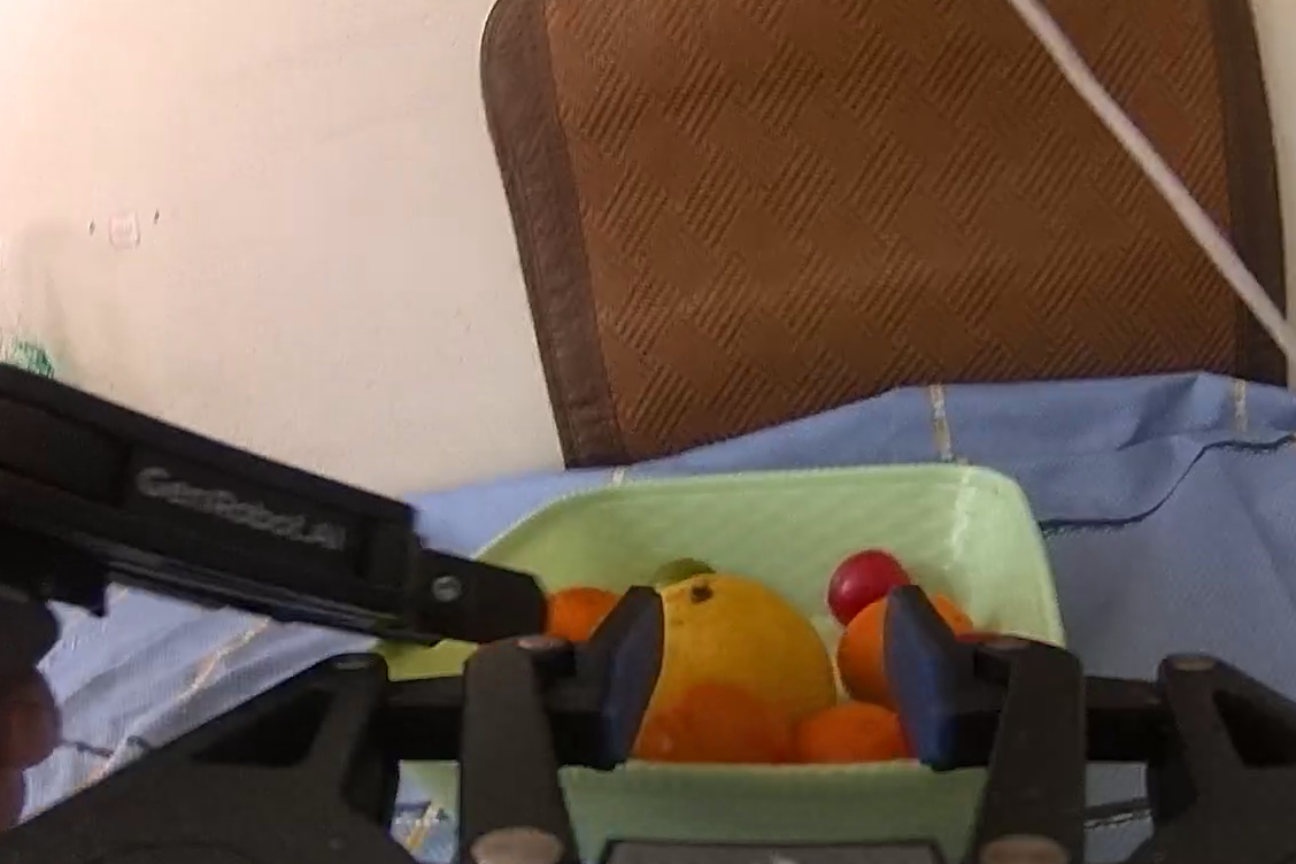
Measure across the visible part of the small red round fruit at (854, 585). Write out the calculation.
Real size: about 2.7 cm
Opposite edges: (827, 603), (895, 559)
Size in the image = sqrt((895 - 827)^2 + (603 - 559)^2) = 81 px
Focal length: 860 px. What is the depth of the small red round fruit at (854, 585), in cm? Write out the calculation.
Depth = focal length * real size / size in the image = 860 * 2.7 / 81 = 28.7 cm
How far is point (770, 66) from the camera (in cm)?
37.1
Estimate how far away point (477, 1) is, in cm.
39.7
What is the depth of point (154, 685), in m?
0.280
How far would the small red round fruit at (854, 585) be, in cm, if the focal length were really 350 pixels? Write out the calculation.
Depth = focal length * real size / size in the image = 350 * 2.7 / 81 = 11.7 cm
